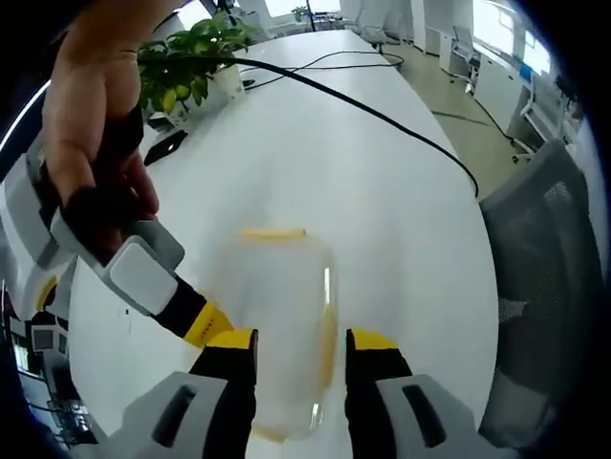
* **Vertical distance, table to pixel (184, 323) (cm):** 14
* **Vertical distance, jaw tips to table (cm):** 8
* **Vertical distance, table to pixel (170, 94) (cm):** 14
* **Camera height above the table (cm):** 21
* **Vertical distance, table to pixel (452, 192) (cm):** 0
